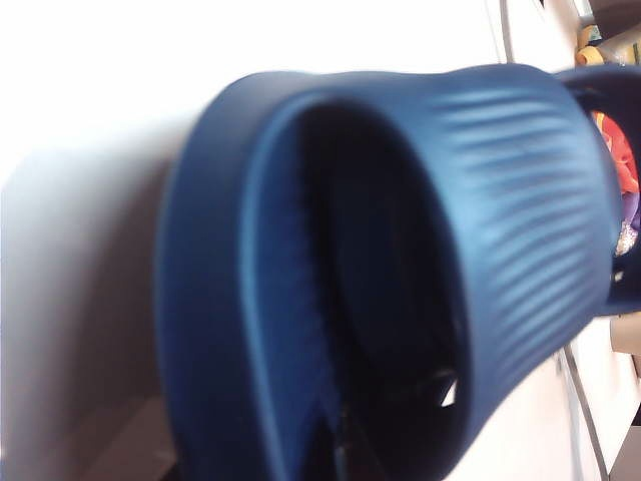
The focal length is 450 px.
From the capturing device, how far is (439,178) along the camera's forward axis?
90mm

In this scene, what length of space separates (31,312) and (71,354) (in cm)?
1.2

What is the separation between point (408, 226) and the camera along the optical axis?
0.331 ft

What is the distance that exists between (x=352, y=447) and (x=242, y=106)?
0.069 m

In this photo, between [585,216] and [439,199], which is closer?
[439,199]

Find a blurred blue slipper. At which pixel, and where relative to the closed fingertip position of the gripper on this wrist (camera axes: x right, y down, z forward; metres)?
(521,200), offset (0.052, -0.047, 0.007)

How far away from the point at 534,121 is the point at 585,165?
0.019m

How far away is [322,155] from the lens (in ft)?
0.336

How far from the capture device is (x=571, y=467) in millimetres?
425

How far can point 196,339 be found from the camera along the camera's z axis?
78 mm

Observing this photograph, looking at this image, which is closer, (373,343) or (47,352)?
(47,352)

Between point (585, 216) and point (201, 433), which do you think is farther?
point (585, 216)

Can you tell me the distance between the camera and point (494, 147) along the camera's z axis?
0.331 feet

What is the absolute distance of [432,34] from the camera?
24.7cm

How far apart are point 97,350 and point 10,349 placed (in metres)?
0.017

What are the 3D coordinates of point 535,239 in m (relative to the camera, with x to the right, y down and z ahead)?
(0.047, 0.000, 0.103)

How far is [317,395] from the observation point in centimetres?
10.0

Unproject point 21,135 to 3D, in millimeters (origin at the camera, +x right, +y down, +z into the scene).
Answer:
(-61, -21, 91)
